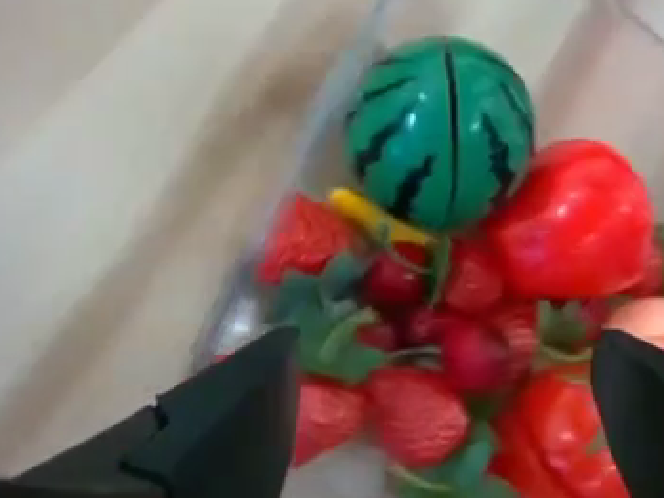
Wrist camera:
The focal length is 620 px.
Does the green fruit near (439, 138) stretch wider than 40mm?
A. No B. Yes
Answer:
B.
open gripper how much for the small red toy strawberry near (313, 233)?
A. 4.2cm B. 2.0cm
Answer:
B.
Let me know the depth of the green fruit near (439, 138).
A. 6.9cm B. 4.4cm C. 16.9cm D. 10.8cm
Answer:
C.
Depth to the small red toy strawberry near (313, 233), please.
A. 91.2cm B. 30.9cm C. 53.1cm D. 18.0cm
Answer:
D.
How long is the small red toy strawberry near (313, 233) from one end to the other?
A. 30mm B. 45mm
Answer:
A.
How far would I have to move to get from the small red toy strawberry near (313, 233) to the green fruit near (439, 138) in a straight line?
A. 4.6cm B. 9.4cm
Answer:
A.
